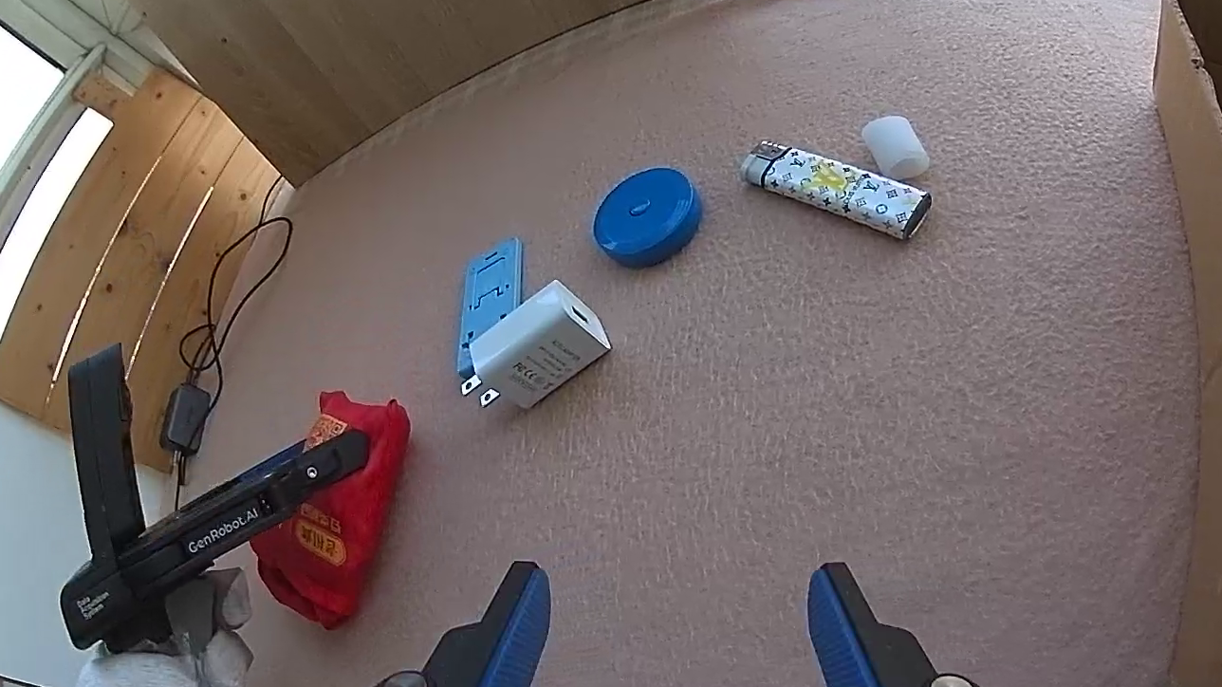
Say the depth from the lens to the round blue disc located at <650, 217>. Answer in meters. 0.242
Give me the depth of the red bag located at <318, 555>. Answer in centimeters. 23.5
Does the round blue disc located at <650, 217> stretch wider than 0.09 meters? No
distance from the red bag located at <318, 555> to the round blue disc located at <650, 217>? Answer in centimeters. 21.9
